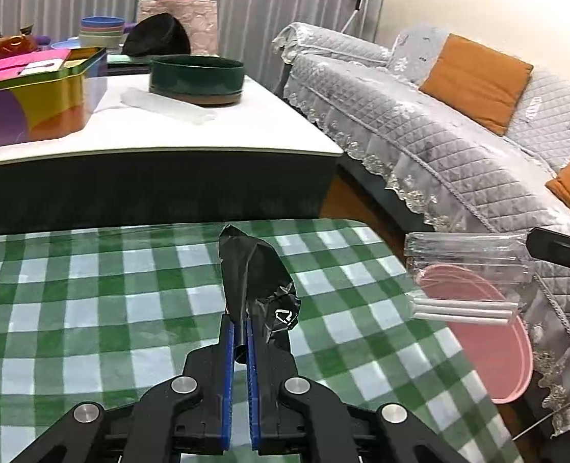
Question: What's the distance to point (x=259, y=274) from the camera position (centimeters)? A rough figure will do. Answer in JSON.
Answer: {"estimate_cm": 14}

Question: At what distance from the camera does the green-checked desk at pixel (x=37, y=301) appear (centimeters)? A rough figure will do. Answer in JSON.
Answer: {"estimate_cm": 21}

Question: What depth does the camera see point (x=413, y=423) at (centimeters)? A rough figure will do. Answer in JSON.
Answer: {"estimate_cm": 6}

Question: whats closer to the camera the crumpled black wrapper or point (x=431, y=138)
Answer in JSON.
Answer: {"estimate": "crumpled black wrapper"}

